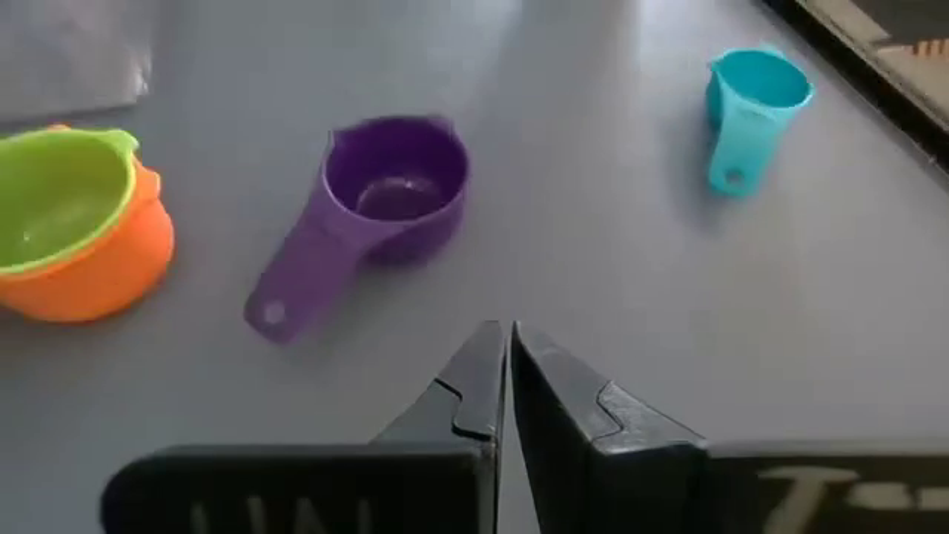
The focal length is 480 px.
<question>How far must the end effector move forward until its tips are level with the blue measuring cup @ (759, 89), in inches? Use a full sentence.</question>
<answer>Ignoring sideways offset, the blue measuring cup @ (759, 89) is ahead of the fingertips along the approach axis by 10.7 in.</answer>
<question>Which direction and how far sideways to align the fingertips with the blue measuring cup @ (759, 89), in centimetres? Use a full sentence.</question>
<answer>The left/right gap between the gripper fingers and the blue measuring cup @ (759, 89) measures 19.5 cm right.</answer>
